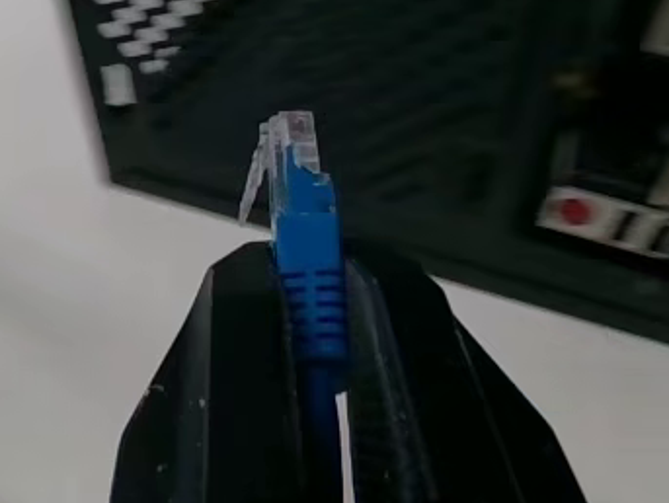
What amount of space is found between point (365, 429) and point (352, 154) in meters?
0.14

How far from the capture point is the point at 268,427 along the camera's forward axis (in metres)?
0.06

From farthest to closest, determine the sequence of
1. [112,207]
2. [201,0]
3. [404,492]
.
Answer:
[112,207]
[201,0]
[404,492]

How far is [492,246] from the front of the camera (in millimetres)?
222

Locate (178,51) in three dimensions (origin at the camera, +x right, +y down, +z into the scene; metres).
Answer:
(-0.041, -0.053, 0.198)

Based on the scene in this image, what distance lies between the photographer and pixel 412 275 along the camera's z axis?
0.271ft

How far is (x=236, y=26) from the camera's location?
18.6 cm

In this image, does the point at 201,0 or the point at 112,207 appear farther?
the point at 112,207

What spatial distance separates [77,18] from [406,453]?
0.17 meters

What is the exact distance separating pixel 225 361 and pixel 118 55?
158mm

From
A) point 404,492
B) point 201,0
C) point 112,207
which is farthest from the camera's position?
point 112,207

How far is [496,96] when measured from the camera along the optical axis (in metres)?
0.18

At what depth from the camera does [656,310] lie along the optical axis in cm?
22.3

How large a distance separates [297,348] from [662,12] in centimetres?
11.6

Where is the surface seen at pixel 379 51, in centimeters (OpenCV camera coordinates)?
(1.0, -4.7, 18.0)

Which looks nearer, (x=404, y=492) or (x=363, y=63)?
(x=404, y=492)

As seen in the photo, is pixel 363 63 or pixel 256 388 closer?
pixel 256 388

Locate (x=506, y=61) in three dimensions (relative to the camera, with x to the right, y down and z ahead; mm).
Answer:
(37, -42, 173)

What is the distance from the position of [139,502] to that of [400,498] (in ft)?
0.07

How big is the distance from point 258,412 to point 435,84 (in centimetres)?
13.2

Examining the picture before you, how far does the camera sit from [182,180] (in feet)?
0.79

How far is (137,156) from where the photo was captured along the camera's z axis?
236 millimetres

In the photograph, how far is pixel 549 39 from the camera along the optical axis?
0.548 ft
